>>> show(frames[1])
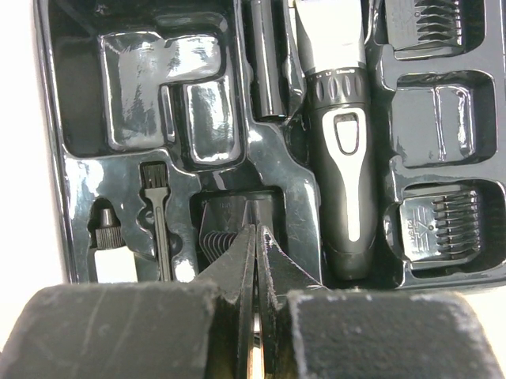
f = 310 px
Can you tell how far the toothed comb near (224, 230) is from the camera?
approximately 178 mm

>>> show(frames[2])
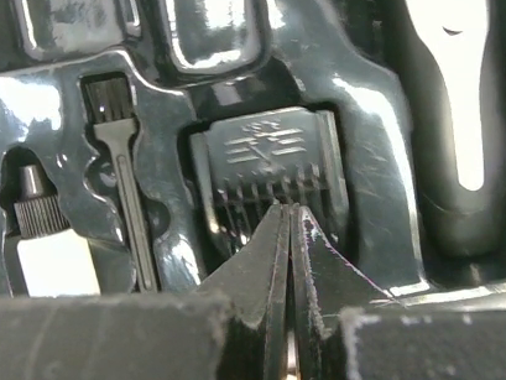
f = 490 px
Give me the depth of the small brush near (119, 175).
approximately 156 mm

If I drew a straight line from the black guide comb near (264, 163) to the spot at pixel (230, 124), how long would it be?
approximately 16 mm

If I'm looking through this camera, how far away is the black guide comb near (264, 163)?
approximately 156 mm

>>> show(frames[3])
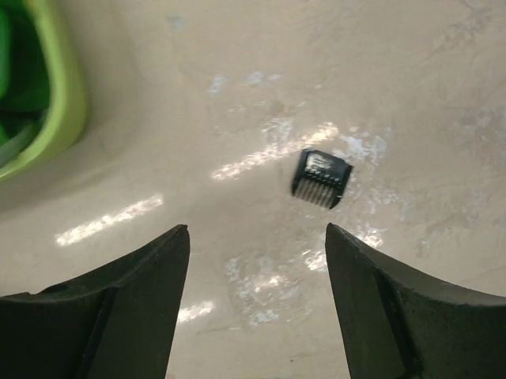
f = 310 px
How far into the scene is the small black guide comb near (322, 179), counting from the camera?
approximately 294 mm

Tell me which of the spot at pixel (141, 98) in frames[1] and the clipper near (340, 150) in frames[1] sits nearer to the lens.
the clipper near (340, 150) in frames[1]

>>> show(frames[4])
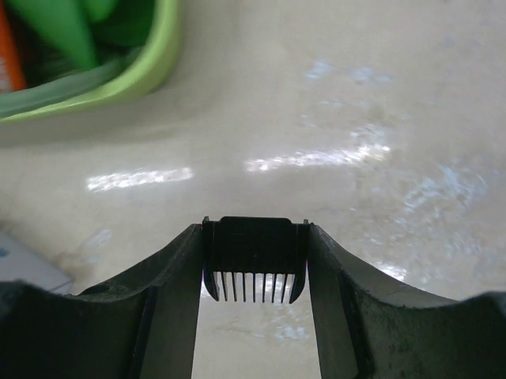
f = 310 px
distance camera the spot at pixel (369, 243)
approximately 267 mm

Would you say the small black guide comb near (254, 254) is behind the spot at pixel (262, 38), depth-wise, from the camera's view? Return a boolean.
false

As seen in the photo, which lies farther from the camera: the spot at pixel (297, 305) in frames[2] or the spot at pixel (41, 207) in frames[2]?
the spot at pixel (41, 207) in frames[2]

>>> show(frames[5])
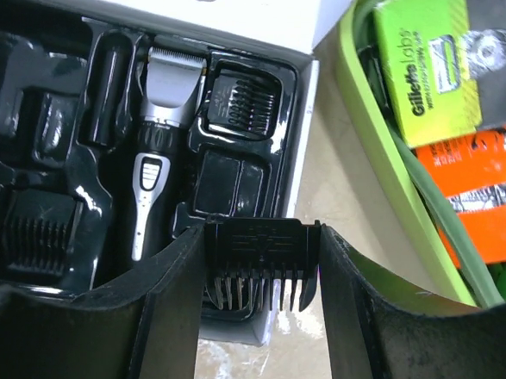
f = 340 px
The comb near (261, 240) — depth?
approximately 138 mm

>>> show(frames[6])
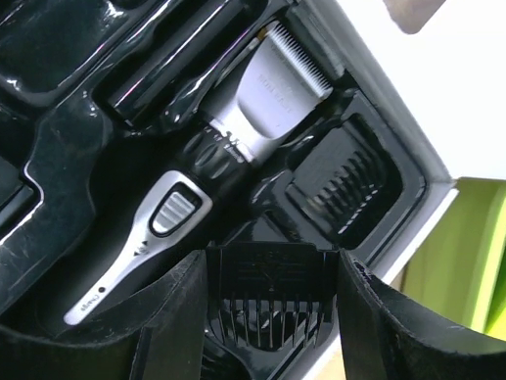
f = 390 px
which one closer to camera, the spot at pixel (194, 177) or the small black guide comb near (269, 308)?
the small black guide comb near (269, 308)

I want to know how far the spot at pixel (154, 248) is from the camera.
approximately 156 mm

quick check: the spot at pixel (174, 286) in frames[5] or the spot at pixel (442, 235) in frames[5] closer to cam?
the spot at pixel (174, 286) in frames[5]

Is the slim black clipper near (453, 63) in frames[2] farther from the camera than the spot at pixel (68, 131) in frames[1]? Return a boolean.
false

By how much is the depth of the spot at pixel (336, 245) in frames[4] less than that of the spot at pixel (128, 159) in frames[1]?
57 mm

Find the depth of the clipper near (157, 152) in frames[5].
approximately 238 mm

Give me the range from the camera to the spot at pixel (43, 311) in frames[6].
approximately 151 mm

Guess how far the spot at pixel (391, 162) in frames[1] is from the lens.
approximately 174 mm

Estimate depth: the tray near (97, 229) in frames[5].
approximately 231 mm

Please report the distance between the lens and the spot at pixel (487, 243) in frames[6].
approximately 184 mm

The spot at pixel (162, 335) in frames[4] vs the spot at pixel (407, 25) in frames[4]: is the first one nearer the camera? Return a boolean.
true

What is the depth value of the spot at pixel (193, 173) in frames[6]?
approximately 158 mm

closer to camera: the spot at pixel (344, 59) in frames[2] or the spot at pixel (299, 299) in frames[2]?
the spot at pixel (299, 299) in frames[2]

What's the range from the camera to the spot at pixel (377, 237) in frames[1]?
approximately 185 mm

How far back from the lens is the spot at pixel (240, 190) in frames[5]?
approximately 250 mm

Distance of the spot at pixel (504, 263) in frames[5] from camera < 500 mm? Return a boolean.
true

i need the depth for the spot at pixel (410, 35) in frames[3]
approximately 293 mm

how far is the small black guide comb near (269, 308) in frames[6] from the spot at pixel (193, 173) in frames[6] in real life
approximately 61 mm

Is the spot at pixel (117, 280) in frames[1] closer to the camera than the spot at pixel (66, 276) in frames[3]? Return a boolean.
true

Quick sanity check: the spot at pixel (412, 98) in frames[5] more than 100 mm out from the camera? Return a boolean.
true

